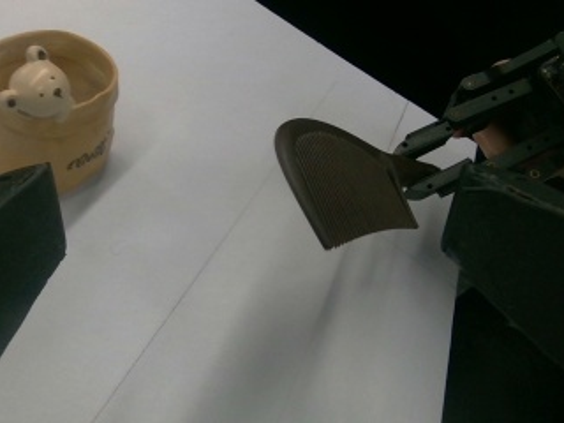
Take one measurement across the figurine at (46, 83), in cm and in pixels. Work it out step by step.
Actual span ≈ 2.8 cm
Edge pixels: (27, 114), (57, 67)
Span in the image = √((57 − 27)² + (114 − 67)²) = 56 px
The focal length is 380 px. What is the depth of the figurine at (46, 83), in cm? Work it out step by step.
Distance from the camera = focal length × actual span ÷ span in the image = 380 × 2.8 ÷ 56 = 19.0 cm
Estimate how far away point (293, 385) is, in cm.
24.8
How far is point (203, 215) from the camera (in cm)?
29.7
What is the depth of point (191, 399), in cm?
22.3
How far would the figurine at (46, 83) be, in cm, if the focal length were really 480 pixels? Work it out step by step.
Distance from the camera = focal length × actual span ÷ span in the image = 480 × 2.8 ÷ 56 = 24.0 cm
